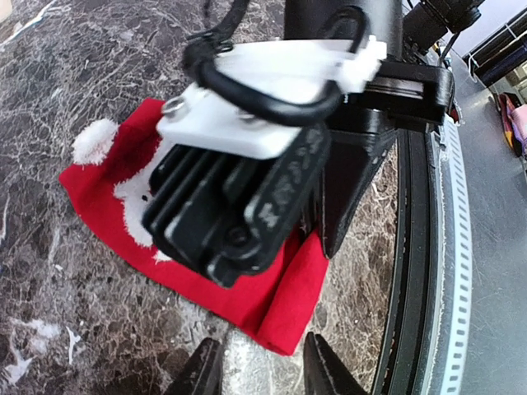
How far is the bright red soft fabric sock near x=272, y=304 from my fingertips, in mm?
about 43 millimetres
